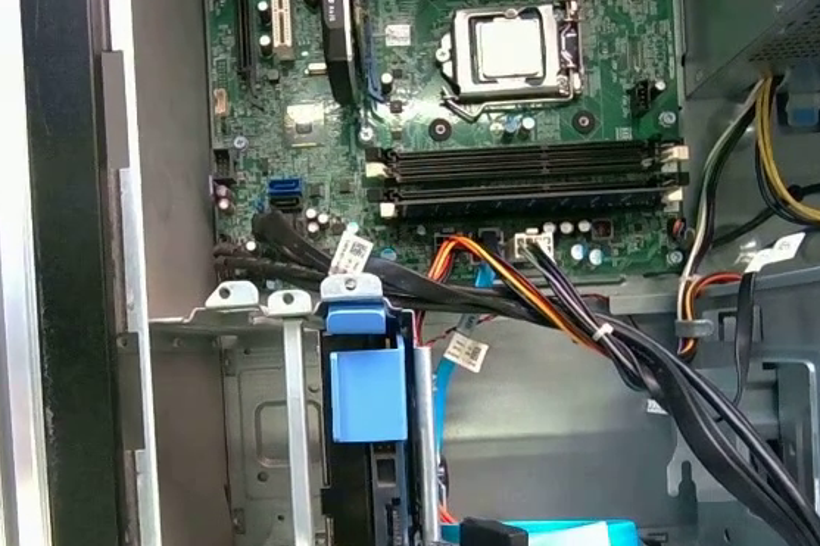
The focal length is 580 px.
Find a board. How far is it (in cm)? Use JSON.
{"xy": [626, 31], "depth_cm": 30.1}
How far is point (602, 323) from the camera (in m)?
0.251
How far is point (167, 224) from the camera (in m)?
0.227
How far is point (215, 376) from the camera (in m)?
0.305
